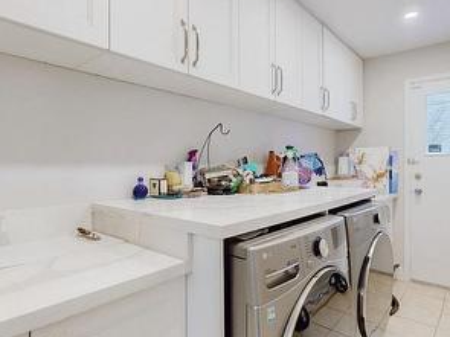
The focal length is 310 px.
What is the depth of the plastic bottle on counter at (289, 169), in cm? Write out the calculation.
Opposite edges: (290, 146), (290, 188)
Physical span: about 28.7 cm
Span in pixels = 188 - 146 = 42 px
Distance from the camera = focal length * physical span / span in pixels = 310 * 28.7 / 42 = 211.8 cm
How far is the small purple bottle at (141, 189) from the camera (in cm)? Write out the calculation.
Opposite edges: (140, 176), (140, 199)
Physical span: about 11.4 cm
Span in pixels = 199 - 176 = 23 px
Distance from the camera = focal length * physical span / span in pixels = 310 * 11.4 / 23 = 153.7 cm
